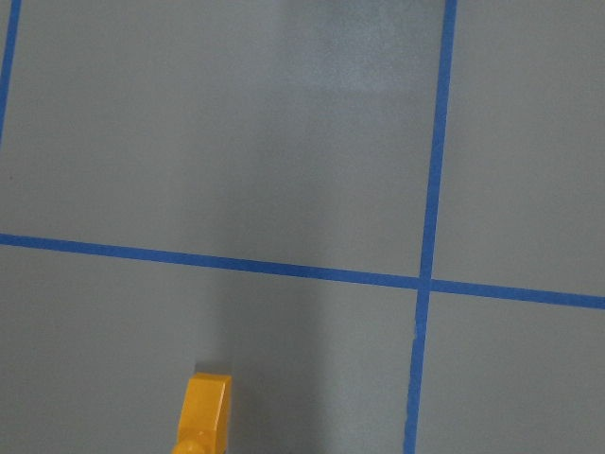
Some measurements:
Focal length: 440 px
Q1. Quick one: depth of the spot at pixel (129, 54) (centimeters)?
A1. Approximately 39.4 cm

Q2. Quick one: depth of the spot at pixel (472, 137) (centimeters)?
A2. Approximately 36.4 cm

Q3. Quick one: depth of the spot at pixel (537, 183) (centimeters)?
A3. Approximately 35.8 cm

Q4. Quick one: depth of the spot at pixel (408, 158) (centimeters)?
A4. Approximately 36.8 cm

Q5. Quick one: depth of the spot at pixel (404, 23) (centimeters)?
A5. Approximately 37.3 cm

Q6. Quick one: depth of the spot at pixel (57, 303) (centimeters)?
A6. Approximately 39.1 cm

